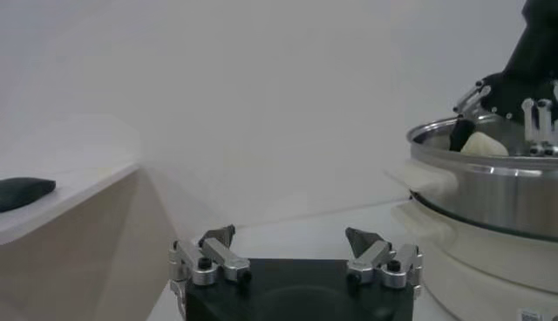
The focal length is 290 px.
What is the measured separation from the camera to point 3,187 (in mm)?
424

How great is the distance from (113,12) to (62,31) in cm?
11.4

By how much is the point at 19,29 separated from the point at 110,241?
1.611 ft

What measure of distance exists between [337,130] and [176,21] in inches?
15.94

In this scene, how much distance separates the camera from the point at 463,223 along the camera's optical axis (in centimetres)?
29.5

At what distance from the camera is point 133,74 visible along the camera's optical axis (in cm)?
60.0

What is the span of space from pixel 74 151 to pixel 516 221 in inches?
30.86

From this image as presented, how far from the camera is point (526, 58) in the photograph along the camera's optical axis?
0.941ft

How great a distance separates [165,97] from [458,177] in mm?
558

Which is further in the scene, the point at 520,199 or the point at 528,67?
the point at 528,67

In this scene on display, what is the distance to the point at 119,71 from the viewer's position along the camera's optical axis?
0.597 meters

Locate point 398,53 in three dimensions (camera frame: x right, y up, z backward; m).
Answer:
(0.251, 0.228, -0.603)

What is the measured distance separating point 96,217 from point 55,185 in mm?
216

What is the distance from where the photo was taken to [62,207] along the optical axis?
423 millimetres

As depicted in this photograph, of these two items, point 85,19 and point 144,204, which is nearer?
point 85,19

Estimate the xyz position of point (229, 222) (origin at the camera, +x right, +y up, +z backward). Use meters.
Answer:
(-0.123, -0.148, -0.696)

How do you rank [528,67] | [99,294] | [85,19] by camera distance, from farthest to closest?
1. [99,294]
2. [85,19]
3. [528,67]

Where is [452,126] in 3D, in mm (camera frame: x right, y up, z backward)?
(264, 55, -438)

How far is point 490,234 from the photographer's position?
0.906 feet

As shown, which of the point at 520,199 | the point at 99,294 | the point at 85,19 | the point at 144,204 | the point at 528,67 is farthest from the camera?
the point at 99,294

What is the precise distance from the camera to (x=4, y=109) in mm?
614

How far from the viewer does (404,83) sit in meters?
0.619

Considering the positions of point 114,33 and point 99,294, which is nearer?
point 114,33
